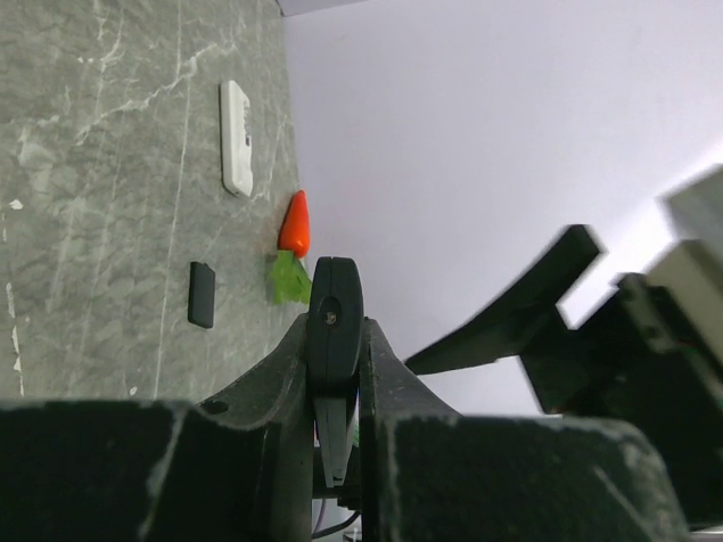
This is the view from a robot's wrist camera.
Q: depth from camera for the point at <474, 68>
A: 80.5 cm
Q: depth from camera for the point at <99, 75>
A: 31.2 cm
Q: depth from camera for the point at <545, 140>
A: 78.8 cm
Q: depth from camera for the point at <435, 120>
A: 81.5 cm
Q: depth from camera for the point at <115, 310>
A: 30.1 cm
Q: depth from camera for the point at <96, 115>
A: 30.3 cm
